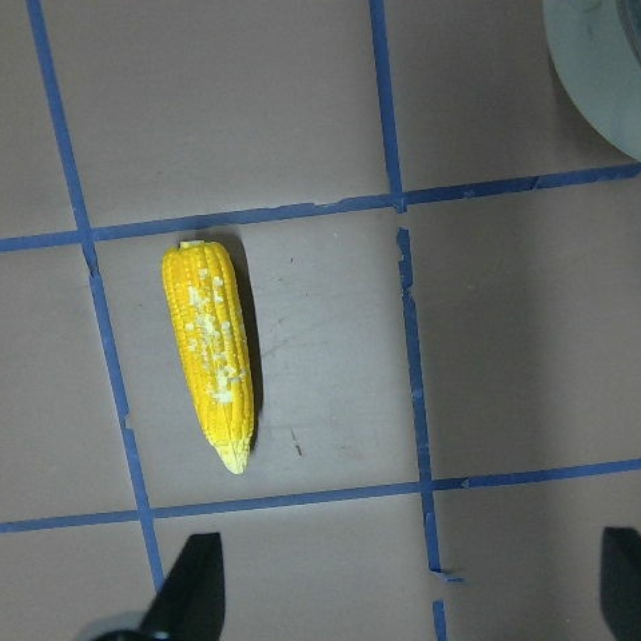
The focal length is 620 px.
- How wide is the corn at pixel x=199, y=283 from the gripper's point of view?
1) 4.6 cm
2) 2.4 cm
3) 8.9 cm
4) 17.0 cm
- 1
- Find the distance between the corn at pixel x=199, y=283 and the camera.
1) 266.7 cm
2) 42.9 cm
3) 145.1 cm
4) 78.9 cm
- 2
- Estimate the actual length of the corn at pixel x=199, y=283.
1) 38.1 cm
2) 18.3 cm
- 2
